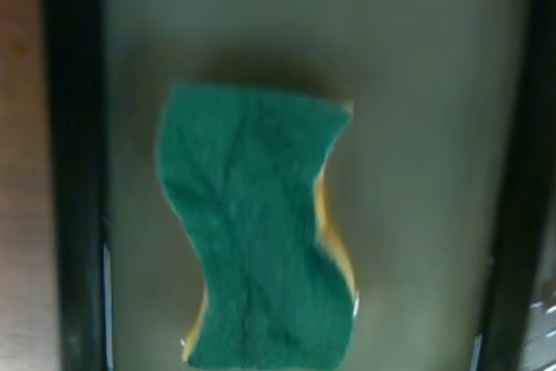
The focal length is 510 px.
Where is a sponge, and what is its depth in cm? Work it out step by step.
Position in the image: (247, 137)
Edges: (251, 89), (260, 369)
Size in the image = sqrt((260 - 251)**2 + (369 - 89)**2) = 280 px
Physical size ~ 11.3 cm
Distance = focal length * physical size / size in the image = 510 * 11.3 / 280 = 20.6 cm
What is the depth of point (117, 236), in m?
0.223
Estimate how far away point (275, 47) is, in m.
0.213
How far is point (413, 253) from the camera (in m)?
0.240
